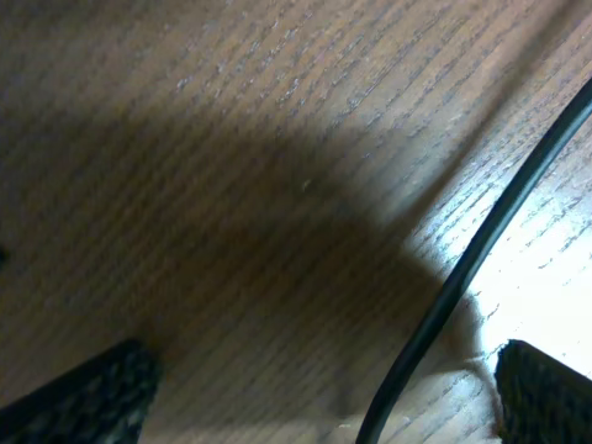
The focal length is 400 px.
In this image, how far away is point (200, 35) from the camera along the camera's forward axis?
8.4cm

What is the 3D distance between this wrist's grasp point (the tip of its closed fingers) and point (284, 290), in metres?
0.02

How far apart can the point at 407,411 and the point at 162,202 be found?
0.08 meters

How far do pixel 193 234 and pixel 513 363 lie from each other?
0.256 ft

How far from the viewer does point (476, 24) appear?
0.275ft

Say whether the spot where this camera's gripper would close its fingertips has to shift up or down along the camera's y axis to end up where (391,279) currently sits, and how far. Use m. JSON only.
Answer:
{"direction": "up", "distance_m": 0.020}

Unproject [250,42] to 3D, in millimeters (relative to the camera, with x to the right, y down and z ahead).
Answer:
(-9, -38, 84)

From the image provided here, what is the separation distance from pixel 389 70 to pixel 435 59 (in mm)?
11

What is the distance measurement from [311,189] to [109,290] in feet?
0.17

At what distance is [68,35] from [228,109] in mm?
34

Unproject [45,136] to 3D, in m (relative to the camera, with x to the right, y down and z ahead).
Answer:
(-0.053, -0.018, 0.088)

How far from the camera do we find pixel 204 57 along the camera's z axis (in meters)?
0.09

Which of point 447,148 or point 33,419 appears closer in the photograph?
point 33,419

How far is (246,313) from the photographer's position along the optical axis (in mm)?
97

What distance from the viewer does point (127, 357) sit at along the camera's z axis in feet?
0.29

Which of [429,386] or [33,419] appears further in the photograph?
[429,386]

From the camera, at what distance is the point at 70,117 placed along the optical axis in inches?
3.44

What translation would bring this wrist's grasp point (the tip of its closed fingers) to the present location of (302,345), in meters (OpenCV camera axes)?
(-0.005, -0.003, 0.004)

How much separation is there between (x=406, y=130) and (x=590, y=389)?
62mm

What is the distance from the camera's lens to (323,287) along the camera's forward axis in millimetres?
96

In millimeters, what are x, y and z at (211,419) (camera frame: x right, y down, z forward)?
(-21, 50, 103)

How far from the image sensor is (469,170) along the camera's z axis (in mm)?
91

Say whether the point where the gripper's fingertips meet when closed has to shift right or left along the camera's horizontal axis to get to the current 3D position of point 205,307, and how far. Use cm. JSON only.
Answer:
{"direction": "left", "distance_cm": 2.8}

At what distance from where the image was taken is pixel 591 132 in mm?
89
